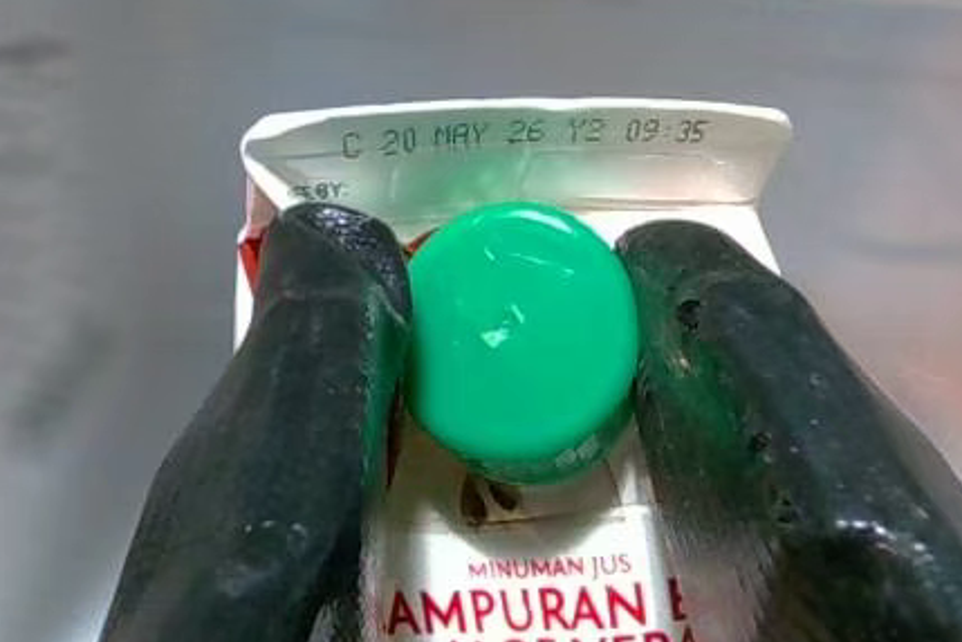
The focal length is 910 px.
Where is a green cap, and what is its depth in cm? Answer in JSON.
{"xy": [523, 304], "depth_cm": 9.1}
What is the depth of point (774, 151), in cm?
11.5
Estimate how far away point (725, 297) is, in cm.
7.8
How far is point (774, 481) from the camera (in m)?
0.061
